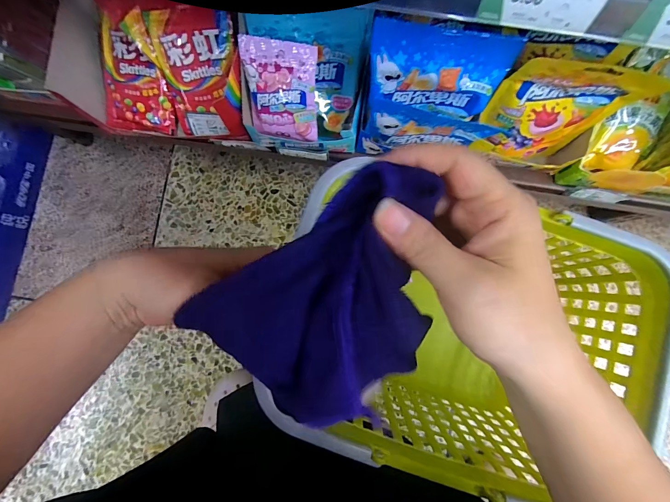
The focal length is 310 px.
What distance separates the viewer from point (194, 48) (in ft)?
1.070

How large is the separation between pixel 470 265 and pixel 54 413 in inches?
9.91

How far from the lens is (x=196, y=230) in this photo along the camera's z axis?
20.79 inches

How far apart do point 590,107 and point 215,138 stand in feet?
1.309

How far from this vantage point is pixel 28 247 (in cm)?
51.2

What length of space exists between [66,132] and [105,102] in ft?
0.786

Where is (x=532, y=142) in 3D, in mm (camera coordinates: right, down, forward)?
(221, -122, 344)

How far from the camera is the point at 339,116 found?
0.363 metres

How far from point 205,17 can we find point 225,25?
20 mm

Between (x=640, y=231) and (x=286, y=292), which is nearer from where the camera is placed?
(x=286, y=292)

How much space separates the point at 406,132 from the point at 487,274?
0.711ft

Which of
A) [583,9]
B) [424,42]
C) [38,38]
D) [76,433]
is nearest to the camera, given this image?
[583,9]

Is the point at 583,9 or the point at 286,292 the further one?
the point at 583,9

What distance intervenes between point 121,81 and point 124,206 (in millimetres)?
240

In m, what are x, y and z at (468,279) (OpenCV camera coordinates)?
(0.054, 0.012, 0.124)

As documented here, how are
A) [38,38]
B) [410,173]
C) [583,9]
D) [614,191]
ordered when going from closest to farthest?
[410,173] → [583,9] → [38,38] → [614,191]

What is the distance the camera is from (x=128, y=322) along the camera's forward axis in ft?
0.588

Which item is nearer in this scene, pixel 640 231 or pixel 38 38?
pixel 38 38

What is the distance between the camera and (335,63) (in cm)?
32.3

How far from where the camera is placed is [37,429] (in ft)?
0.597

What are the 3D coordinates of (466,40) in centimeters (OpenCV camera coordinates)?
(10.5, -16.9, 24.5)

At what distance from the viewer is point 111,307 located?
16.9cm

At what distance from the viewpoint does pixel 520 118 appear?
0.313 meters
